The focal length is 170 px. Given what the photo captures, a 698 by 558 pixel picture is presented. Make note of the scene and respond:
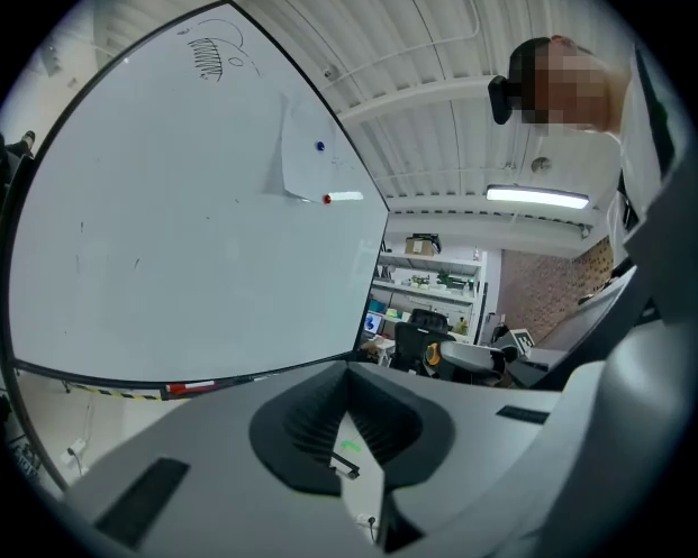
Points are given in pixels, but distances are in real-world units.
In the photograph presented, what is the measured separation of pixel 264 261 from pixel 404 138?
2046 millimetres

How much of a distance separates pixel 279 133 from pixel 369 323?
2.00 meters

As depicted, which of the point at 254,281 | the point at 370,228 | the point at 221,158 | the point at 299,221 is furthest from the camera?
the point at 370,228

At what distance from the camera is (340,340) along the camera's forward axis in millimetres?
797

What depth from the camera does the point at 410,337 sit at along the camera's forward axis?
1.41 m

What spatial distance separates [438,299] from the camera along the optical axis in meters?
2.18

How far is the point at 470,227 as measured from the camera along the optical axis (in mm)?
2327

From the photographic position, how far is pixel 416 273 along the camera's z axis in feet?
7.75

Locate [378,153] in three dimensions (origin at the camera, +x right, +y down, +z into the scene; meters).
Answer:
(0.375, -1.578, 1.816)

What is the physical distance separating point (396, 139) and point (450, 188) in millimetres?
1063

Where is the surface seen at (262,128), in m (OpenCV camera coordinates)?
(-0.205, -0.361, 0.295)

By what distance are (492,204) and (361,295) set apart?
250.3cm

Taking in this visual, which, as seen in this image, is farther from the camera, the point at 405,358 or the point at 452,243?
the point at 452,243

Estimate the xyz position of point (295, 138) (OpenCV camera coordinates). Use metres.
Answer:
(-0.148, -0.392, 0.377)

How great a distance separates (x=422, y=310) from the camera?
141.2 cm

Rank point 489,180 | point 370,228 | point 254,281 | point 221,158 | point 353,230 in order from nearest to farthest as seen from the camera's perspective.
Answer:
point 221,158 → point 254,281 → point 353,230 → point 370,228 → point 489,180

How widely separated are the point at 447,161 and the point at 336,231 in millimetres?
1997

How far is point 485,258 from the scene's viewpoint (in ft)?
5.38

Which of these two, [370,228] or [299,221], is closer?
[299,221]

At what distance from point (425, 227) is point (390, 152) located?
1.47 m

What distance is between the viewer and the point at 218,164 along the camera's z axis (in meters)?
0.25

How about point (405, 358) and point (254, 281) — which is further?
point (405, 358)

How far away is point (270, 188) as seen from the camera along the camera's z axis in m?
0.36
